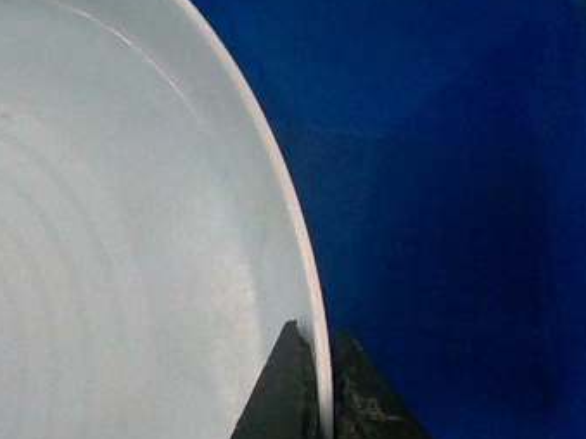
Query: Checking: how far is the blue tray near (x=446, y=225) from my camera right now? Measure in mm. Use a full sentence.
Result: The blue tray near (x=446, y=225) has a depth from the camera of 571 millimeters.
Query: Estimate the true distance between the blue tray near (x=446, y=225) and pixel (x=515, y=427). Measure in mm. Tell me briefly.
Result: The blue tray near (x=446, y=225) and pixel (x=515, y=427) are 177 millimeters apart.
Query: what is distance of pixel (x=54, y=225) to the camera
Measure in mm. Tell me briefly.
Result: Pixel (x=54, y=225) is at a depth of 121 millimeters.
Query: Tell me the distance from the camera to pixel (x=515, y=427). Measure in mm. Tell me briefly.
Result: The depth at pixel (x=515, y=427) is 447 millimeters.
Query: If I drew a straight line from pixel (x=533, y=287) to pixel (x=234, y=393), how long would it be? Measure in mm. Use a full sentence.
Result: A straight line from pixel (x=533, y=287) to pixel (x=234, y=393) would be 453 millimeters long.
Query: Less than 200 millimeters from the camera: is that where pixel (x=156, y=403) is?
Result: Yes.
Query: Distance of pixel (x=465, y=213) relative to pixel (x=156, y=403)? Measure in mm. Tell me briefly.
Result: The distance from pixel (x=156, y=403) to pixel (x=465, y=213) is 497 millimeters.
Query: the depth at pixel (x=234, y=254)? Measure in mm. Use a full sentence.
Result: From the viewpoint of this photo, pixel (x=234, y=254) is 105 millimeters away.
